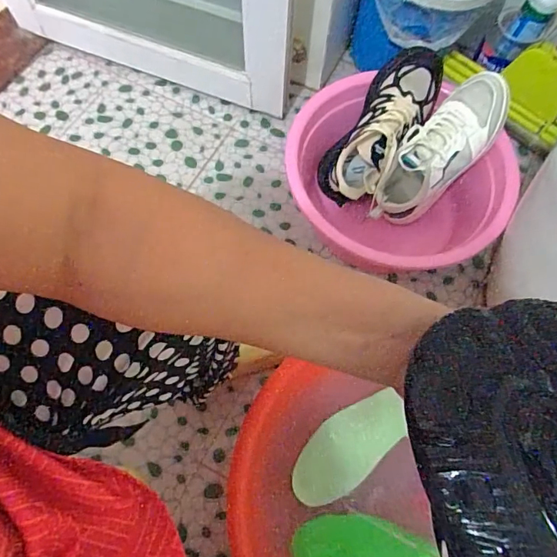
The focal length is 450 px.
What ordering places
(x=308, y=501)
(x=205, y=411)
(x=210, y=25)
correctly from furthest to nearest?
(x=210, y=25) → (x=205, y=411) → (x=308, y=501)

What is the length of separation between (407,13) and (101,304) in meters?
0.843

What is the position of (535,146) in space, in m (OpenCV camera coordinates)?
(0.560, -0.288, 0.978)

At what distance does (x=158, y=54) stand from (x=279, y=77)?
0.904ft

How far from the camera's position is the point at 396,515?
0.638 metres

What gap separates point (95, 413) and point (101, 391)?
33mm

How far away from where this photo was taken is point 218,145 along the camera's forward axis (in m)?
0.981

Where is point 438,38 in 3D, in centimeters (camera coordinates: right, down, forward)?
(31.9, -47.6, 89.0)

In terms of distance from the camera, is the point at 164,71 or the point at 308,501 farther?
the point at 164,71

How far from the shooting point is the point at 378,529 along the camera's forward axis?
2.073ft

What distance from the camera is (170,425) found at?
29.51 inches

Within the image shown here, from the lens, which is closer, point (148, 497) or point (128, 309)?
point (128, 309)

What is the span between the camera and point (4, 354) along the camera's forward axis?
334mm

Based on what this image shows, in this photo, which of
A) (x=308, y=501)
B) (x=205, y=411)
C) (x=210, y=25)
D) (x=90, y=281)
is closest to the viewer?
(x=90, y=281)

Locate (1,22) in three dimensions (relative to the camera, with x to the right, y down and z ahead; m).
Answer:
(-0.653, -0.604, 1.059)

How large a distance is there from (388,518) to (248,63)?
0.847 m

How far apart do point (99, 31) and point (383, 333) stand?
1.002 m

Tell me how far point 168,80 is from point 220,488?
0.851 meters

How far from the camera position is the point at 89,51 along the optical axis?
1.030m

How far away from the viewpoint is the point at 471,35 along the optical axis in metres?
0.996

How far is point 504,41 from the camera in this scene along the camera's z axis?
37.67 inches

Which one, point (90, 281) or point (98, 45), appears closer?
point (90, 281)

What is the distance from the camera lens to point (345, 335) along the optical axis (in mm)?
268
